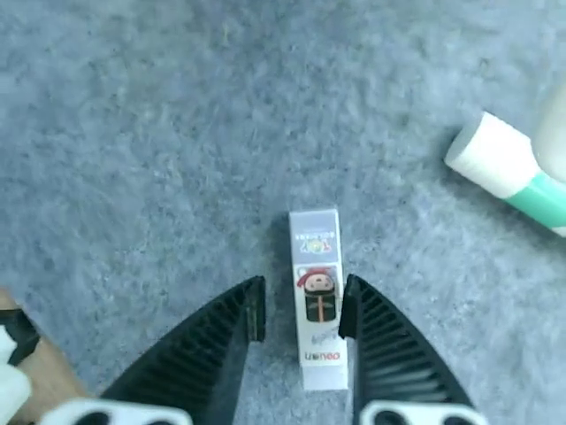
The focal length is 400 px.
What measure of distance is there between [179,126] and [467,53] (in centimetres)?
10.7

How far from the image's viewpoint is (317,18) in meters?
0.143

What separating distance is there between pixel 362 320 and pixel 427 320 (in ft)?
0.174

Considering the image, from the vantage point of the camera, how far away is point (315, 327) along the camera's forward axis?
0.438 feet

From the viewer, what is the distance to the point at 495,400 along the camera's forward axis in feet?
0.482

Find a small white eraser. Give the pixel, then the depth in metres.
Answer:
[317, 253], 0.132 metres

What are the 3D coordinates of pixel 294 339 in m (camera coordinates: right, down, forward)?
(0.000, 0.048, 0.150)

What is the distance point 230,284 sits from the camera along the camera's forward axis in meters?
0.150

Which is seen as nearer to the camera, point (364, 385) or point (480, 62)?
point (364, 385)

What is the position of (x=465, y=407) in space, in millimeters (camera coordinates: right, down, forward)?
(33, 38, 77)

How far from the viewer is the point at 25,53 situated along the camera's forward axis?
149 millimetres

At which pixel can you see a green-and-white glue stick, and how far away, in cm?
[506,169], 12.6 cm

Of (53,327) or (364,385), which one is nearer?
(364,385)

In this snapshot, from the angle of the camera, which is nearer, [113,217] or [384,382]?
[384,382]

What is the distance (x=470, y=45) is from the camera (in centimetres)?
14.1

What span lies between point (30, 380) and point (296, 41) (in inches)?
6.50

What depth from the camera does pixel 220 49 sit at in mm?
145

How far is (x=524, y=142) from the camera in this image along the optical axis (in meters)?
0.126

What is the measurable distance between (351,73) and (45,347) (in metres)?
0.156
